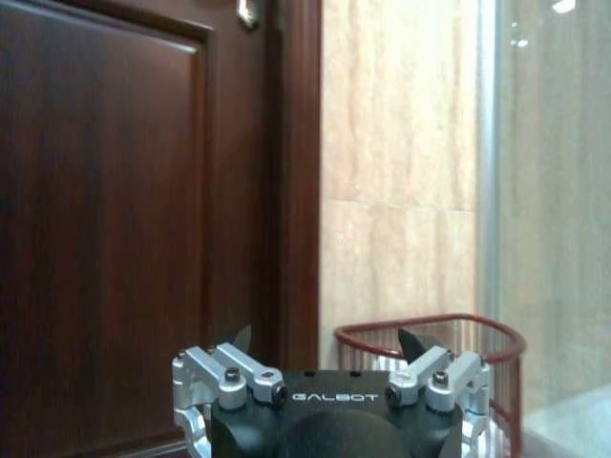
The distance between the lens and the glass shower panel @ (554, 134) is 1.018 m.
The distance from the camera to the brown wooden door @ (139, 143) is 0.597 m.
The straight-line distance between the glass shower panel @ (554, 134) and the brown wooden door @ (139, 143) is 1.211 m.
